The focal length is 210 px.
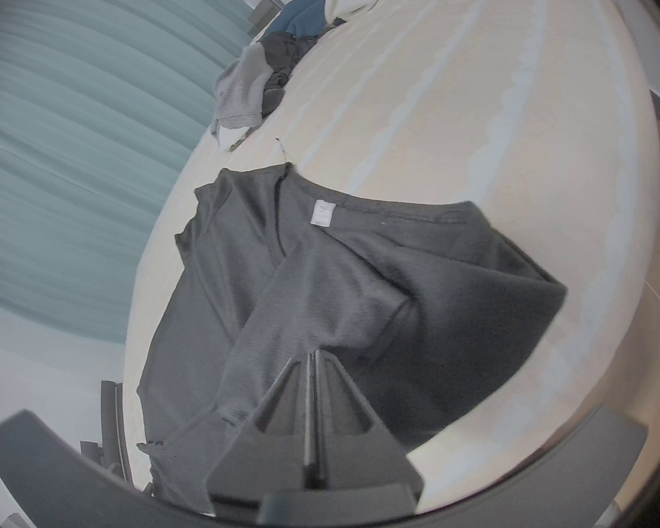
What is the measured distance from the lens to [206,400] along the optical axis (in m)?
0.169

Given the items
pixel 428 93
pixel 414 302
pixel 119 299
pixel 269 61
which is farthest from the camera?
pixel 119 299

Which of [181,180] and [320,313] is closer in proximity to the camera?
[320,313]

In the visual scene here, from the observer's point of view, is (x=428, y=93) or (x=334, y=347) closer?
(x=334, y=347)

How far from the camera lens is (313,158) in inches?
7.14

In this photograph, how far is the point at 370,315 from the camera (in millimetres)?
93

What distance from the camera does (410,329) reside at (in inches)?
3.53

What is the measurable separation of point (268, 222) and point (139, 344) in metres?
0.670

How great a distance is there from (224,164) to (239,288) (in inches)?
12.34

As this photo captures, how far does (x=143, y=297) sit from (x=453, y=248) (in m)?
0.920

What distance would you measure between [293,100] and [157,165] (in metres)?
1.431

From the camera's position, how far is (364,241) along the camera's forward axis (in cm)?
11.8

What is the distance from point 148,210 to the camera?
3.817 feet

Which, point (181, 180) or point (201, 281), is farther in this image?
point (181, 180)

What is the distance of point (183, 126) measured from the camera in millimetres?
1003

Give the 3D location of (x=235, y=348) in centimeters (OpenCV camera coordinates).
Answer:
(-6.6, 6.2, 13.4)

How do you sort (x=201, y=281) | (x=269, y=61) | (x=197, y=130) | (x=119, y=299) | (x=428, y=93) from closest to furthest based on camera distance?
(x=428, y=93)
(x=201, y=281)
(x=269, y=61)
(x=197, y=130)
(x=119, y=299)

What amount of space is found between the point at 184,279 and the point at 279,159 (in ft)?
0.794

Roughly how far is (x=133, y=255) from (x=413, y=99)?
6.603 feet

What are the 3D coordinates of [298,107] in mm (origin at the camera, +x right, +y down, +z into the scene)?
(-39, -216, 238)

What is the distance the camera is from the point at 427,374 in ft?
0.266

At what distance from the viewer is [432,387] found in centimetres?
7.8

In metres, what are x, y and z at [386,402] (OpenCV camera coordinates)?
(0.027, 0.063, 0.085)
